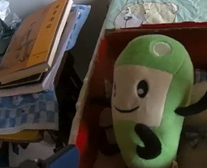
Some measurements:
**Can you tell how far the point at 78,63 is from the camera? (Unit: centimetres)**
90.9

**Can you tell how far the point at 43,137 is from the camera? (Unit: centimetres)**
40.5

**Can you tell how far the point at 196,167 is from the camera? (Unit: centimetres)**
19.1

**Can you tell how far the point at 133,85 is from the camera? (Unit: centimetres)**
17.2

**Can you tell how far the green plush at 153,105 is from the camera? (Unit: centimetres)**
16.4

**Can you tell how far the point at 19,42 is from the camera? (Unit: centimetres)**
53.4

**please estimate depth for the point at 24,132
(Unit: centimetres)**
41.0

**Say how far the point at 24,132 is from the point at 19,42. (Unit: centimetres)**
24.3

